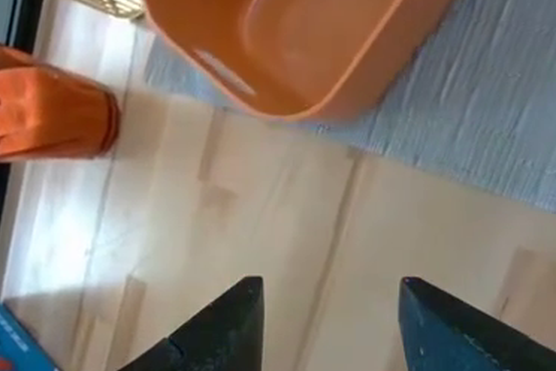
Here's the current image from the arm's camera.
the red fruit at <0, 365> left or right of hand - Left.
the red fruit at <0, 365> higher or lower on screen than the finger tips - Lower.
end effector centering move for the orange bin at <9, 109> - 8 inches to the left and 0 inches up.
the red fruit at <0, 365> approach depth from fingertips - 10 inches.
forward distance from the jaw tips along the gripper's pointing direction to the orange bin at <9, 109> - 9 inches.
